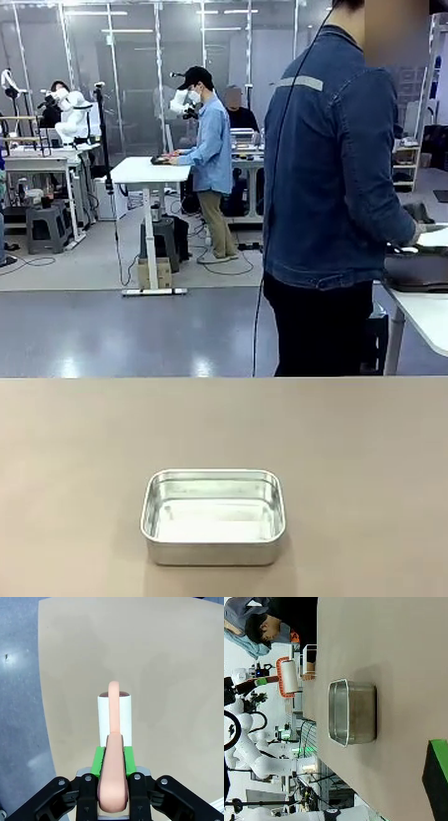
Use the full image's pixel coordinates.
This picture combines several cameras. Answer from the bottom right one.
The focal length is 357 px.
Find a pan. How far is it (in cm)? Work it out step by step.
Pixel: (353, 711)
Opposite edges: (352, 681), (352, 744)
Size in pixels = 744 − 681 = 63 px
Actual size ≈ 11.2 cm
Distance = focal length × actual size / size in pixels = 357 × 11.2 / 63 = 63.5 cm
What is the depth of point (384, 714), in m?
0.606
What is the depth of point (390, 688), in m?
0.584
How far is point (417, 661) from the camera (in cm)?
48.5
